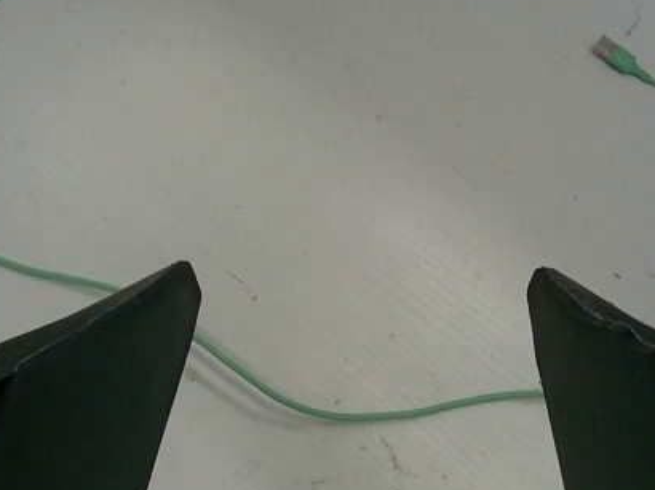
Could you work out the distance between pixel (558, 56) and pixel (150, 99)? Report lengths in cm. Answer in JSON.
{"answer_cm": 26.0}
Camera-to-worktop near (404, 142) range? Report lengths in cm. Answer in JSON.
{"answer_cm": 36.7}
By what amount is pixel (558, 56) deeper than pixel (273, 393)? Report lengths in cm. Answer in JSON.
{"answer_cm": 9.8}
Estimate depth: pixel (15, 5). Report lengths in cm. Answer in JSON.
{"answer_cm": 38.8}
Pixel (278, 7) is how far from the camera? Report lengths in cm. Answer in JSON.
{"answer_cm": 39.9}
For this photo, is pixel (631, 93) or pixel (513, 463) closer to the camera? Answer in JSON.
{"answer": "pixel (513, 463)"}
Say the depth of pixel (150, 99). Report lengths in cm. Answer in JSON.
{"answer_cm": 36.9}
